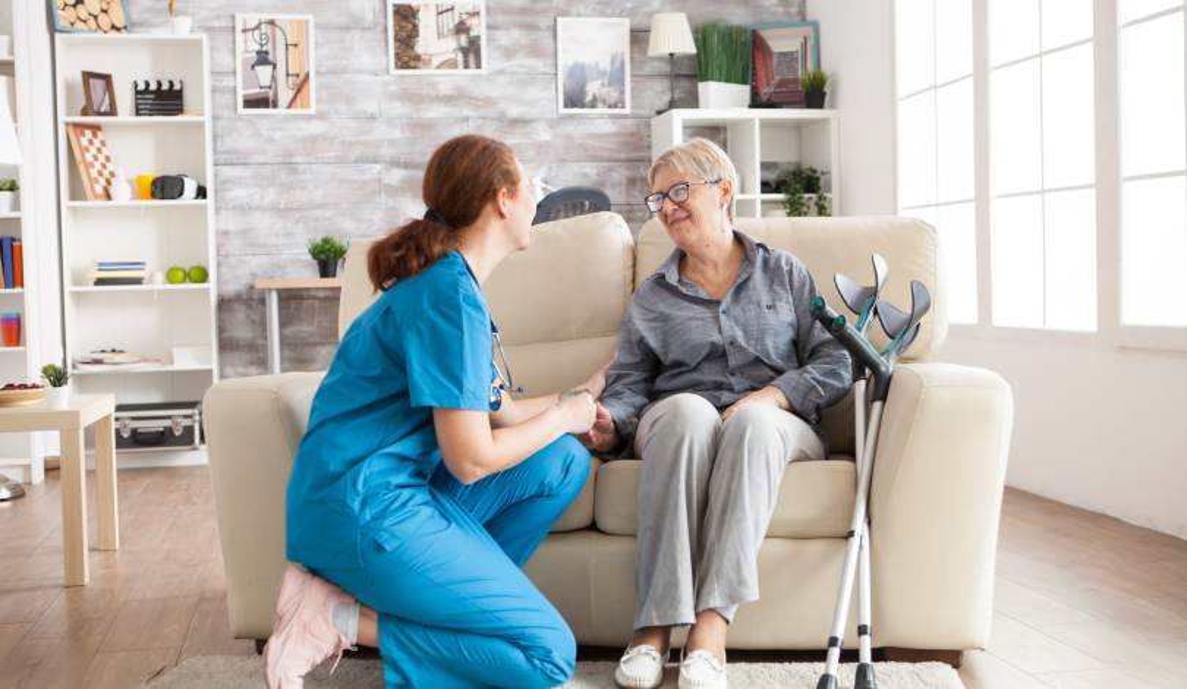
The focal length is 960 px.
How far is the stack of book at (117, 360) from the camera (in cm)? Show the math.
Opposite edges: (73, 363), (160, 359)
Physical size ≈ 39.4 cm
Size in the image = √((160 - 73)² + (363 - 359)²) = 87 px
Distance from the camera = focal length · physical size / size in the image = 960 · 39.4 / 87 = 434.8 cm
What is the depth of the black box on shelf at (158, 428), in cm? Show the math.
Opposite edges: (115, 426), (201, 424)
Physical size ≈ 38.6 cm
Size in the image = √((201 - 115)² + (426 - 424)²) = 86 px
Distance from the camera = focal length · physical size / size in the image = 960 · 38.6 / 86 = 430.9 cm
